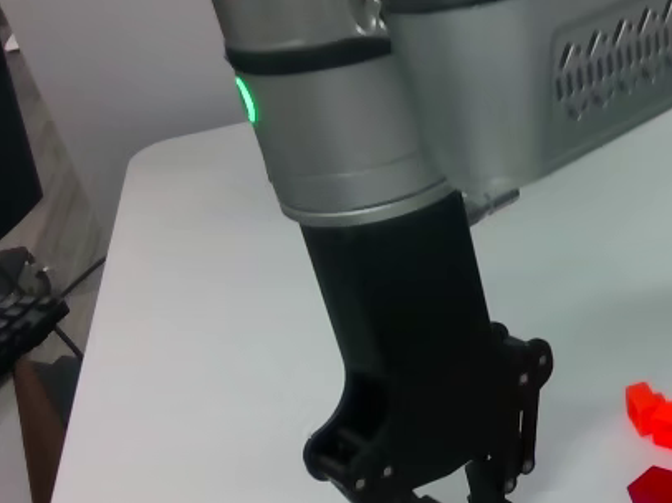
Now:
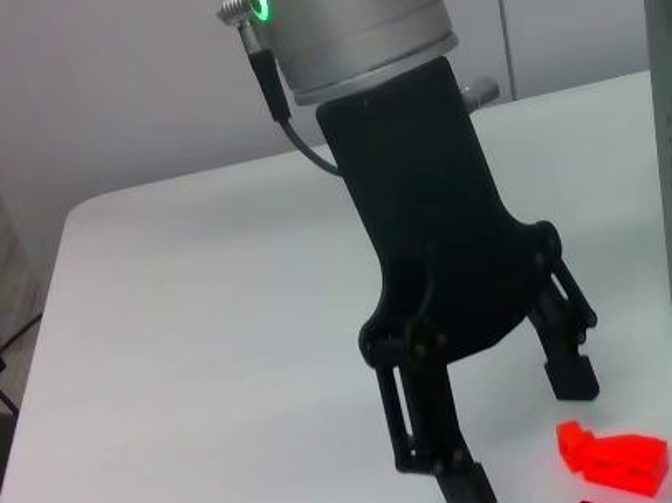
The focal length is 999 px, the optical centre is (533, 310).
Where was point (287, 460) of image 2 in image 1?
hidden
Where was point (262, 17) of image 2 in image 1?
moved
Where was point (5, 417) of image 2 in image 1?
[69, 360]
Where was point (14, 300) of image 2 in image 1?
[78, 245]
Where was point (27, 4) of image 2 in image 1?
out of view
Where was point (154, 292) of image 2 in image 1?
[216, 240]
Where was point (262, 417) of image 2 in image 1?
[324, 370]
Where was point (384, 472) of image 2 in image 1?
hidden
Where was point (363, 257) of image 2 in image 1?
hidden
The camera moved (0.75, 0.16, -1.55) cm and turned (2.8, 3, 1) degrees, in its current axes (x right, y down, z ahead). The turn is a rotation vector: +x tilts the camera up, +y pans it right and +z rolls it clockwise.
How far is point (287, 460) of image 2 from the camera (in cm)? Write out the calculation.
Same point in image 1: hidden, so can't triangulate
Depth by eye ≈ 46.0 cm
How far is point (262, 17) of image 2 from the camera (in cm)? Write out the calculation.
Same point in image 1: it moved, so can't triangulate
Depth by eye ≈ 33.1 cm
